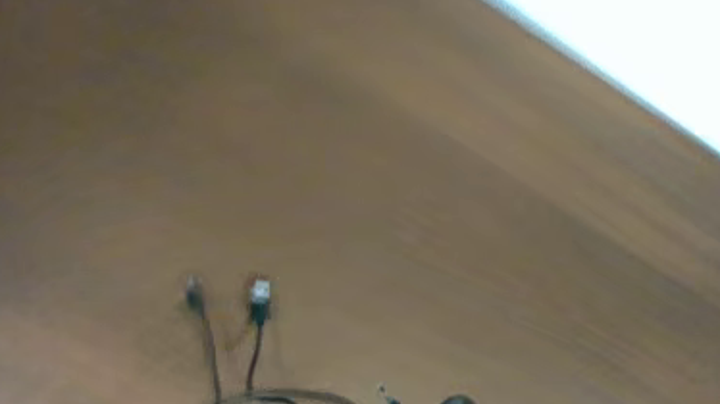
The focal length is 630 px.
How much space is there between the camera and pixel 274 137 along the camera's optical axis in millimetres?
502

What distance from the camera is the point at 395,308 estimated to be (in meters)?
0.494

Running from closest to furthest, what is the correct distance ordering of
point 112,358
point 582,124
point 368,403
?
point 112,358 < point 368,403 < point 582,124

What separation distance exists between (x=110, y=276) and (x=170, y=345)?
0.063 meters

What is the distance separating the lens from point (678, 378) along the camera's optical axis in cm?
53.9

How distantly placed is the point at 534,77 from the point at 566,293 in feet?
0.656

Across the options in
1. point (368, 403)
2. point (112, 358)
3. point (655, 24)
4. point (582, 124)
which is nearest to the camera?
point (112, 358)

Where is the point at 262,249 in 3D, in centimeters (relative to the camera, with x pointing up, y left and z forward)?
(-3.6, 7.1, 48.2)

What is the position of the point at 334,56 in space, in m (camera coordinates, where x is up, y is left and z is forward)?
(0.118, 0.019, 0.527)

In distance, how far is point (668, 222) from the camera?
571 mm

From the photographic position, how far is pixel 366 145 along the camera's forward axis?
0.517 meters

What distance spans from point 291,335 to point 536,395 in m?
0.210

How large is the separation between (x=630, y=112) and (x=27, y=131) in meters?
0.505

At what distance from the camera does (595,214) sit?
55.4 cm

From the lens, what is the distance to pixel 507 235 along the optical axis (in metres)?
0.529

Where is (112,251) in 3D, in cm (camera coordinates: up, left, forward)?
(-3.5, 16.9, 46.0)

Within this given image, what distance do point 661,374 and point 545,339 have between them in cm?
12.5

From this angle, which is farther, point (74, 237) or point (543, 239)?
point (543, 239)

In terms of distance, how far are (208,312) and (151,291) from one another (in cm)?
4.1

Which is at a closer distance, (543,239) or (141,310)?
(141,310)

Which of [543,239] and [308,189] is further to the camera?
[543,239]

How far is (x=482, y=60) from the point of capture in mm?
559

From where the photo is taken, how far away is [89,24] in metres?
0.489
